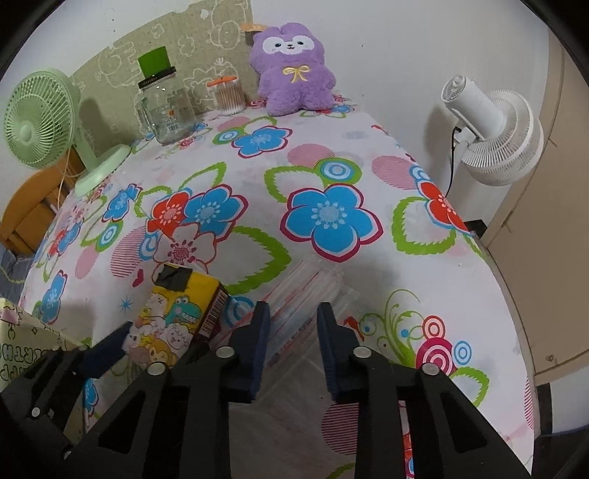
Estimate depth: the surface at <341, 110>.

327mm

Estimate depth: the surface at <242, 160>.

253mm

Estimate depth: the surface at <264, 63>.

287mm

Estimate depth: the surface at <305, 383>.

113mm

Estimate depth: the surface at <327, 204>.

191mm

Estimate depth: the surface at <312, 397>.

108mm

